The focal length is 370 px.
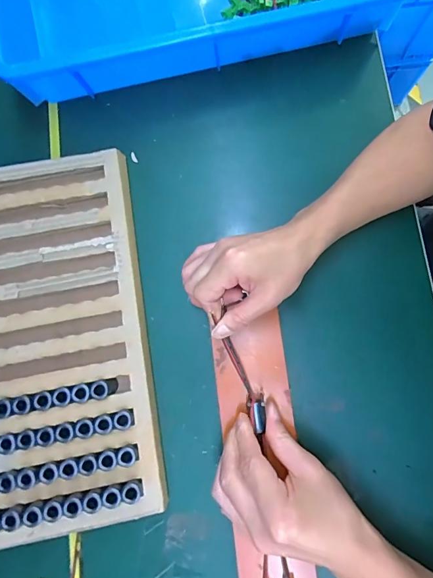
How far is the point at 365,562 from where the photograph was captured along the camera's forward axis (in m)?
0.303

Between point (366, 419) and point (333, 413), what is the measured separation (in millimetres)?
36

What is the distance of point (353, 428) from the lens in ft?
1.273

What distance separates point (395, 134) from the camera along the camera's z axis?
1.121 ft

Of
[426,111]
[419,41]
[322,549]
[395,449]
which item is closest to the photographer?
[322,549]

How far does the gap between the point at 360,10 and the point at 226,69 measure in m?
0.157

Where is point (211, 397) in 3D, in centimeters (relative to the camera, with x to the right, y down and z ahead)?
(-0.1, 10.8, 39.9)

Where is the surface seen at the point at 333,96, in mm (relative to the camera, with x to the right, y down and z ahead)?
(139, -228, 404)

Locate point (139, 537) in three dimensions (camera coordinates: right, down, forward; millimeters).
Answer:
(-68, 233, 395)

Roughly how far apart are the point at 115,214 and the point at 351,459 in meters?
0.345

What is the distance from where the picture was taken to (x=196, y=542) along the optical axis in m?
0.389

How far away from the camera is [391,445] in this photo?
381 millimetres

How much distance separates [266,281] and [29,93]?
0.321 meters

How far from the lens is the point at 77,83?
1.273ft

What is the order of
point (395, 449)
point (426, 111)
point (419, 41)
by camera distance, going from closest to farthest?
point (426, 111) → point (395, 449) → point (419, 41)

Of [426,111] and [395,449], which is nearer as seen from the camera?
[426,111]

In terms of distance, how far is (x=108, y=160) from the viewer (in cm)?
40.4

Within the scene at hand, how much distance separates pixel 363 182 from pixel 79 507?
39.7 cm

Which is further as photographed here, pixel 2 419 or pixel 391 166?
pixel 2 419

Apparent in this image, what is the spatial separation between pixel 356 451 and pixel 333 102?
38.3cm

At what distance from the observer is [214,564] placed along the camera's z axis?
1.267 ft

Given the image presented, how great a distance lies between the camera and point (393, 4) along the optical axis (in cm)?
34.5

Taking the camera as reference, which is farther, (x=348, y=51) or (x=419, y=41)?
(x=419, y=41)
